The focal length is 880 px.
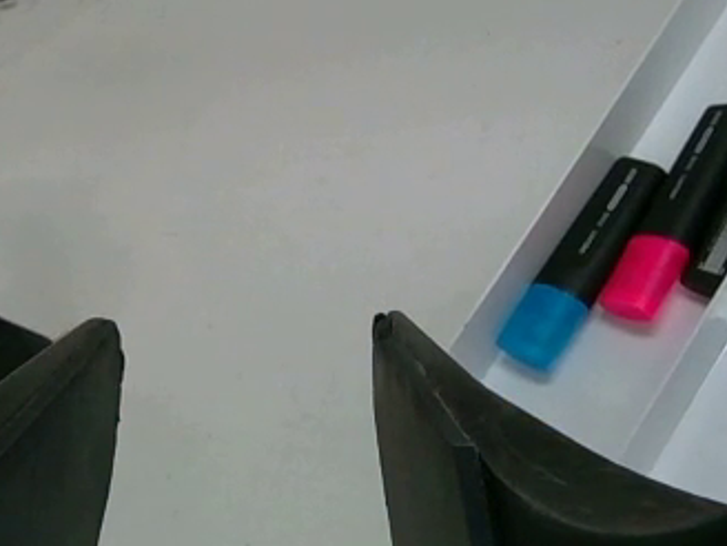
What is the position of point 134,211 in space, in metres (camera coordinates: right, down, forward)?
(-0.151, -0.040, 0.566)

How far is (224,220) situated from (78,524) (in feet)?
1.362

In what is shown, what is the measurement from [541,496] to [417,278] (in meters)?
0.362

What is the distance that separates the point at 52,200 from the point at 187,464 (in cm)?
26.5

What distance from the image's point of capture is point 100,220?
57.7 centimetres

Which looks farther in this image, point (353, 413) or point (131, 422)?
point (131, 422)

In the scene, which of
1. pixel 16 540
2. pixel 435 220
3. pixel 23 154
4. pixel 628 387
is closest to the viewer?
pixel 16 540

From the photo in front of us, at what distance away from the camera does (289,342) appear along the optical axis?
45.3cm

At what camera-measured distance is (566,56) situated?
463 mm

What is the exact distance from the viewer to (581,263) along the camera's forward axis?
0.381 meters

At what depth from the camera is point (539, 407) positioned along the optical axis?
37.4cm

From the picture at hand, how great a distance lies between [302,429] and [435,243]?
11.2cm

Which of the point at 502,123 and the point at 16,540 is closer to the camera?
the point at 16,540

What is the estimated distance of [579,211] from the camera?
40.0cm

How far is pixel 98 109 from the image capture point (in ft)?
2.123

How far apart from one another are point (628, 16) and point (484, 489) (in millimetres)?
426

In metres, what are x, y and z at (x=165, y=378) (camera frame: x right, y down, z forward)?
(-0.110, 0.058, 0.480)

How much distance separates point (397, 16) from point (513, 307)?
0.234 m

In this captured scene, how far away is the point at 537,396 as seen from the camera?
377 mm

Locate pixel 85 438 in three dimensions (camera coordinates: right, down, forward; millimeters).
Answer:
(-38, 22, 117)

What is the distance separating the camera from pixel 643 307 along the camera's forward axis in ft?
1.176

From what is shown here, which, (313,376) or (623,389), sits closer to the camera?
(623,389)

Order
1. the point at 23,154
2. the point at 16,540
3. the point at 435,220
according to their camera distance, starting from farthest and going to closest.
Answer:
the point at 23,154 > the point at 435,220 > the point at 16,540
